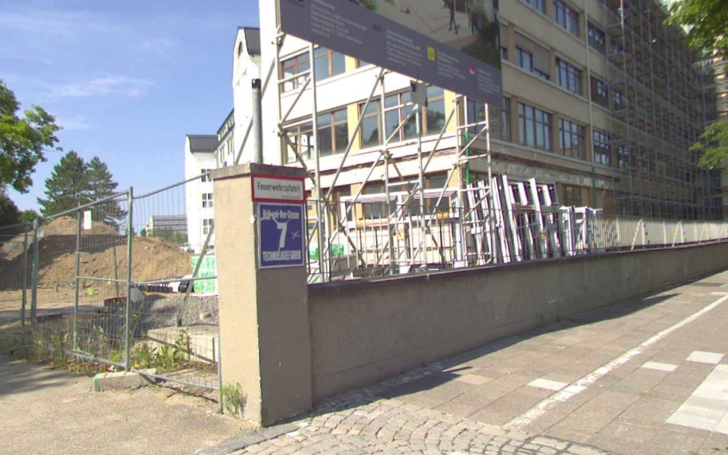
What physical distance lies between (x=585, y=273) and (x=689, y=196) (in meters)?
63.9

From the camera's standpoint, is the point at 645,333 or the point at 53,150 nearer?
the point at 645,333

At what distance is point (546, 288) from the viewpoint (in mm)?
8696

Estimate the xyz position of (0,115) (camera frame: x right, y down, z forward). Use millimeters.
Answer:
(-17794, -5316, 25462)

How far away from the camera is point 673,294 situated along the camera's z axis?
42.1 ft

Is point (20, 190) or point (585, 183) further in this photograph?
point (585, 183)

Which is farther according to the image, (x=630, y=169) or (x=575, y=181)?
(x=630, y=169)

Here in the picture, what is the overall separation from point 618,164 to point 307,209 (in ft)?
152

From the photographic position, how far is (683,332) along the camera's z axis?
26.4 ft

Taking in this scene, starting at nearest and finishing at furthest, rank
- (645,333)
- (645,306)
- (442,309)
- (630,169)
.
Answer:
(442,309), (645,333), (645,306), (630,169)

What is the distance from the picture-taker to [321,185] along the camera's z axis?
3110 centimetres

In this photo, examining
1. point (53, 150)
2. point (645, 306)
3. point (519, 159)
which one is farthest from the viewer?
point (519, 159)

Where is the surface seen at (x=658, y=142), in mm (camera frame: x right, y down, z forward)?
(27115, -7656, 55477)

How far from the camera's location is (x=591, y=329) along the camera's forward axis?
8.35 m

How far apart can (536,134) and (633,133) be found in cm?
1986

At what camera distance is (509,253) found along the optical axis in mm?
8083

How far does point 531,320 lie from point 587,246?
3.05 meters

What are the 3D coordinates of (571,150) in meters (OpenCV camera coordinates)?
(13.22, -4.83, 37.84)

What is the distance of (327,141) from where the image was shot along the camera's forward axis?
37760 millimetres

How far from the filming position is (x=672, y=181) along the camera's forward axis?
171 feet

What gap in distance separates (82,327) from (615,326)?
9.19 metres

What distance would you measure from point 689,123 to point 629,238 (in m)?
55.3

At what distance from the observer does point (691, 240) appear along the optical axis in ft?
58.2
